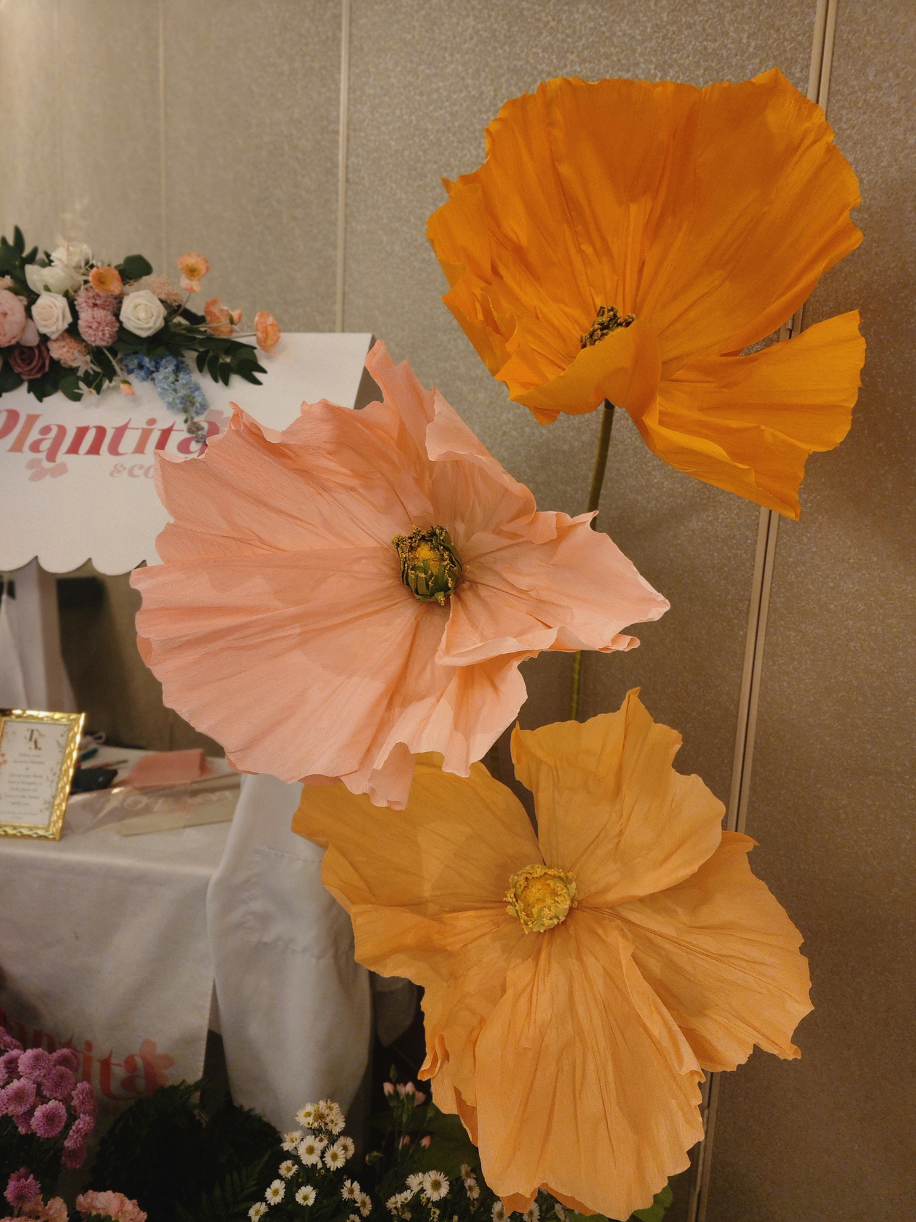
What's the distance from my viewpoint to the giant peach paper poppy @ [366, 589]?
About 0.830 metres from the camera.
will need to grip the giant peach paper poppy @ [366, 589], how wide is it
Around 0.420 metres across.
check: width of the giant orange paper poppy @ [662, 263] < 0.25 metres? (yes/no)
No
